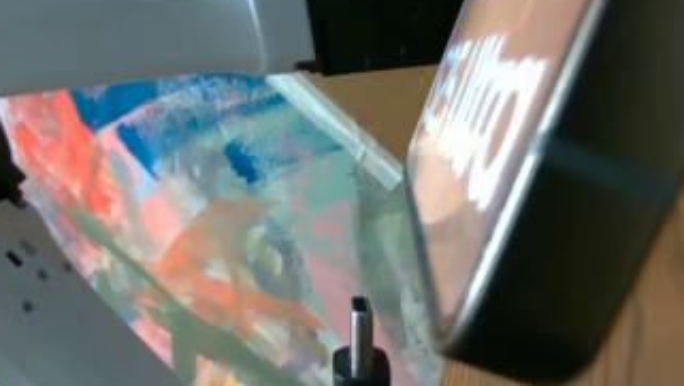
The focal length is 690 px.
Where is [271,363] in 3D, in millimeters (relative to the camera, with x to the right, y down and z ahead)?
(-114, 277, 1105)

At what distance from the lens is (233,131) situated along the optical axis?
0.92 m

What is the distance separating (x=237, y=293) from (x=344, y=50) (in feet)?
2.90

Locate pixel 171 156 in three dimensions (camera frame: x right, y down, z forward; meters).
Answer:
(-0.235, -0.048, 0.966)

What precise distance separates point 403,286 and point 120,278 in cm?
46.3

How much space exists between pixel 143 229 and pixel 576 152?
105.3cm

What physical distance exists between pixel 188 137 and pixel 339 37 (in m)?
0.77

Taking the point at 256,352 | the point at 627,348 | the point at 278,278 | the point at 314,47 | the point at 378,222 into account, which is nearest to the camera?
the point at 314,47

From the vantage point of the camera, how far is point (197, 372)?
1.16 meters

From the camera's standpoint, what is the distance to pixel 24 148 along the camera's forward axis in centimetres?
102.4

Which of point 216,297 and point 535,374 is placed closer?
point 535,374

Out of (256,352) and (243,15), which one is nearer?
(243,15)

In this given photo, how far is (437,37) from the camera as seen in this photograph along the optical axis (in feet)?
0.66

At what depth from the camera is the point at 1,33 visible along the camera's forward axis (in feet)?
0.74

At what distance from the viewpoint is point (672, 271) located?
0.48 m

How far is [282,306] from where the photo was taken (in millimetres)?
1043

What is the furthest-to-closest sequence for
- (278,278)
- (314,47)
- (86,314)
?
(278,278) > (86,314) > (314,47)

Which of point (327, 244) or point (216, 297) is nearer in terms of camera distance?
point (327, 244)

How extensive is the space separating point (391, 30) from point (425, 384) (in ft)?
2.98

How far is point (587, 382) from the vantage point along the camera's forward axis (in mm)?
470

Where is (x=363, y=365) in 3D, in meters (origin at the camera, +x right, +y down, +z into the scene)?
(0.003, 0.021, 0.084)

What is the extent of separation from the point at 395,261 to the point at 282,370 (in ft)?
0.98

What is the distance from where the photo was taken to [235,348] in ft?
3.65
